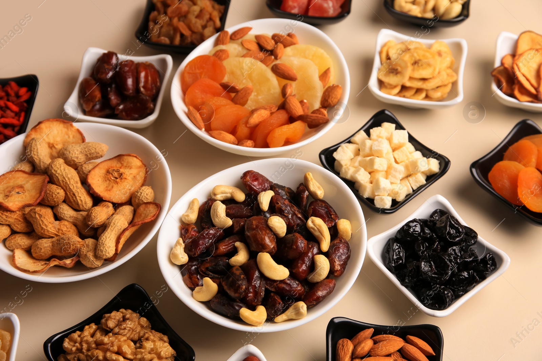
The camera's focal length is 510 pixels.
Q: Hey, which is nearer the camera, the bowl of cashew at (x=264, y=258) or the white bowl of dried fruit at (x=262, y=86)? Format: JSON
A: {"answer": "bowl of cashew"}
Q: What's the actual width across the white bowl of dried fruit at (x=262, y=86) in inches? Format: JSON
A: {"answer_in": 6.7}
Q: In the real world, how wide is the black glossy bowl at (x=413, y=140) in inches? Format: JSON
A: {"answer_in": 3.6}
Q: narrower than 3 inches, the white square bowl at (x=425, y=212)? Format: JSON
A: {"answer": false}
